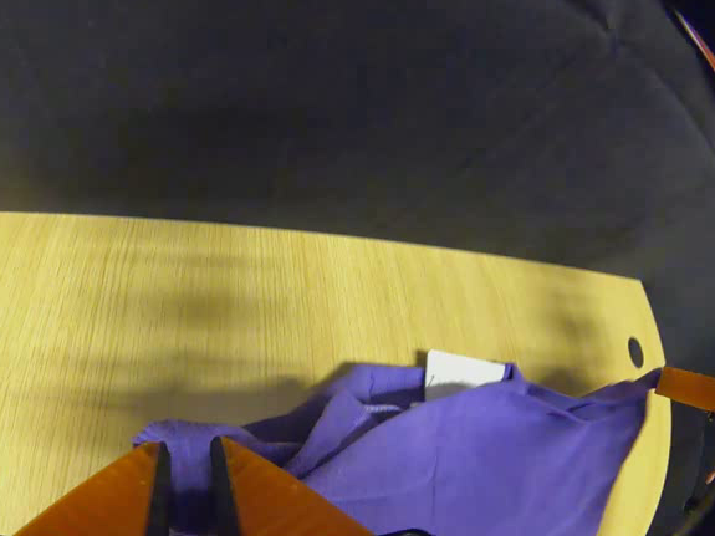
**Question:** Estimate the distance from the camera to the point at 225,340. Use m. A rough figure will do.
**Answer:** 0.32

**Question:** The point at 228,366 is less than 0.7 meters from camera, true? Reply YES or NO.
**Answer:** YES.

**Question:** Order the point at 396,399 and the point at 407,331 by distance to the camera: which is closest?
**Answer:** point at 396,399

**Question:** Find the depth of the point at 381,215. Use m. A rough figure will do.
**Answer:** 0.41

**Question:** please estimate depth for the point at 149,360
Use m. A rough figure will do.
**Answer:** 0.28

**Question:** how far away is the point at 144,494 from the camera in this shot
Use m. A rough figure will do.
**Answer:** 0.08

